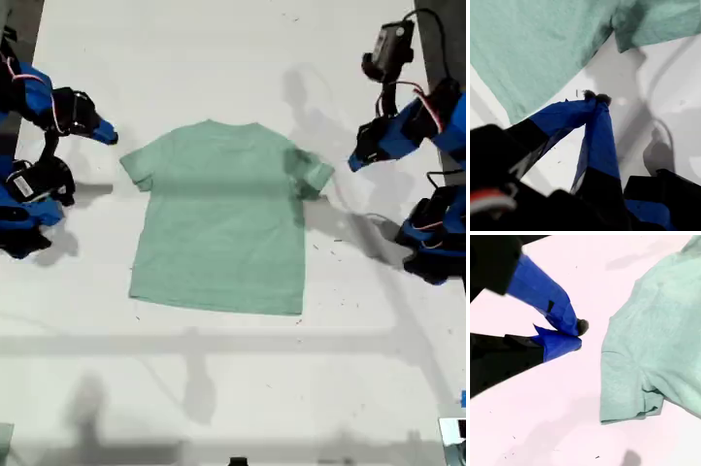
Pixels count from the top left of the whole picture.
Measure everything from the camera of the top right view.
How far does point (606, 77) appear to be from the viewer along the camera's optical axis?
263 millimetres

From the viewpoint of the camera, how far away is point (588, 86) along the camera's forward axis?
277 millimetres

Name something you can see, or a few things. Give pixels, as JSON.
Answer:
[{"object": "tshirt", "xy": [533, 43]}]

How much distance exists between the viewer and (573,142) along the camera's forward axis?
33.0 centimetres

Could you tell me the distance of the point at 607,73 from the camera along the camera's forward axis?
26.1cm

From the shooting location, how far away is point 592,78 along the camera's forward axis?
0.270 metres

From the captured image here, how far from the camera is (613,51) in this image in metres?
0.247

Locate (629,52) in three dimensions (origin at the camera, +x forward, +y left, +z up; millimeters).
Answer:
(241, -45, 64)

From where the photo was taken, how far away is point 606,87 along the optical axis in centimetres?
26.8

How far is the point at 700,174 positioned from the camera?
0.865 ft
